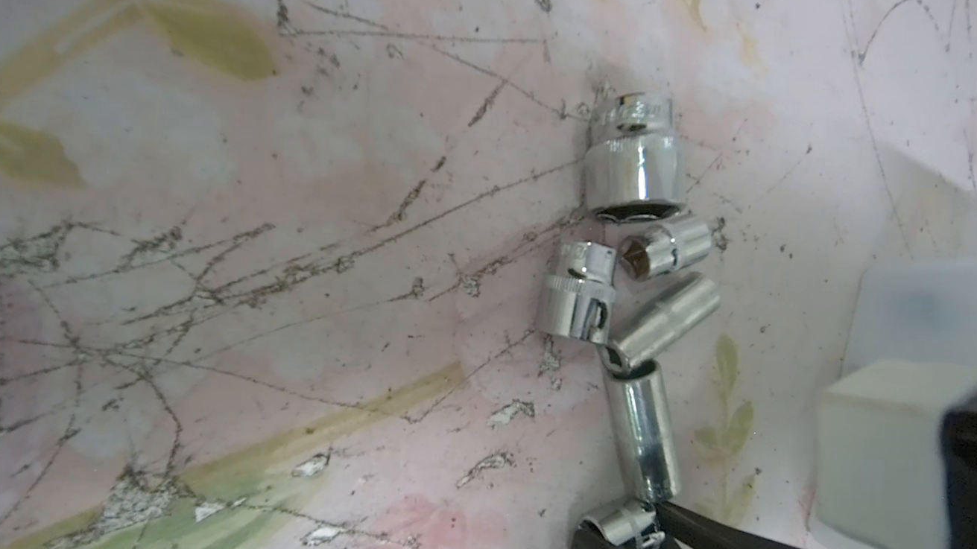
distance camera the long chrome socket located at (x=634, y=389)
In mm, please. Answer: Approximately 174 mm
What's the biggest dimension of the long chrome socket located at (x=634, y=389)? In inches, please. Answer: Approximately 1.9 in
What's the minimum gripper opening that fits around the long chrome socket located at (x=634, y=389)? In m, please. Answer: Approximately 0.020 m
